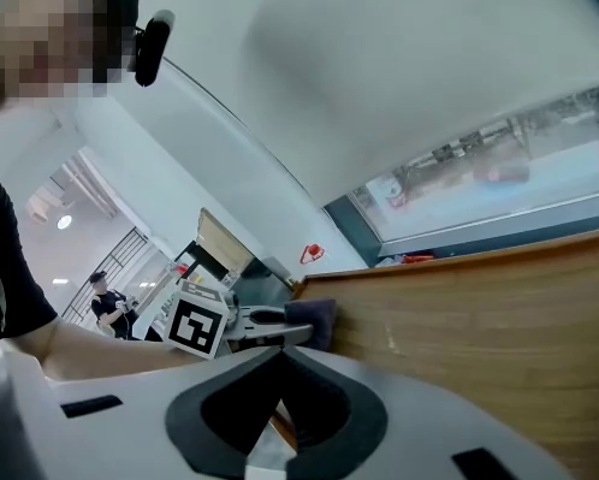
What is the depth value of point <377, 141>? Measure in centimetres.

34.1 cm

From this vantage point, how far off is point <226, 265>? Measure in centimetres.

63.0 cm

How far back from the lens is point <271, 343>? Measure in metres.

0.207 m

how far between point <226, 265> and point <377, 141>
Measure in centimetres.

59.2 cm

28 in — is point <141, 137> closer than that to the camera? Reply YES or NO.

YES

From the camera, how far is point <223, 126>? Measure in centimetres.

47.7 cm

